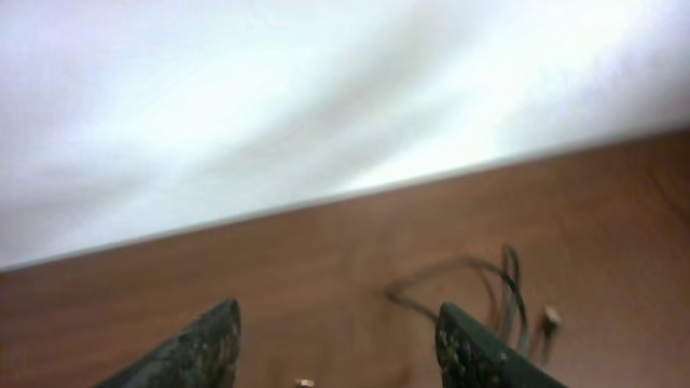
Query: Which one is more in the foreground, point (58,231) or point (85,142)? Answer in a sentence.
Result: Of point (58,231) and point (85,142), nearest the camera position is point (85,142).
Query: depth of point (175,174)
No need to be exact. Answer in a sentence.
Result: The estimated depth of point (175,174) from the camera is 398 mm.
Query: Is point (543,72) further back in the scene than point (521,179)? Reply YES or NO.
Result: NO
